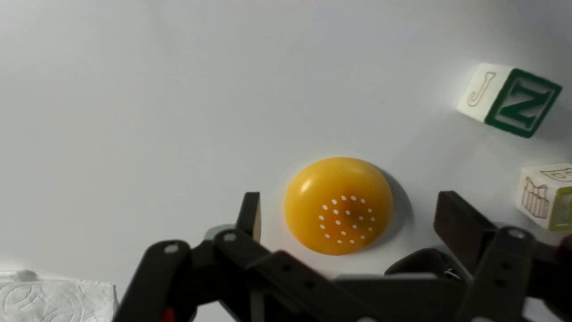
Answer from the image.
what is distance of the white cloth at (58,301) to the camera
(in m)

0.251 m.

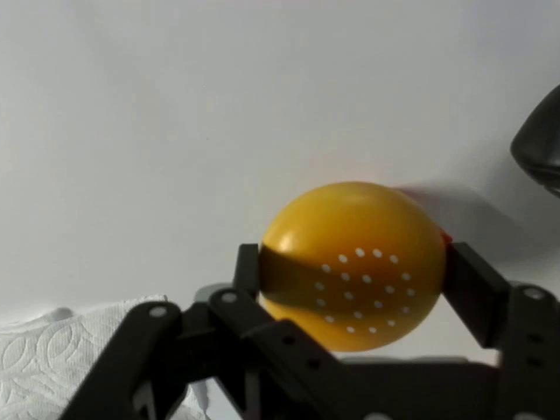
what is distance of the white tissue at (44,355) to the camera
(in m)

0.255 m.

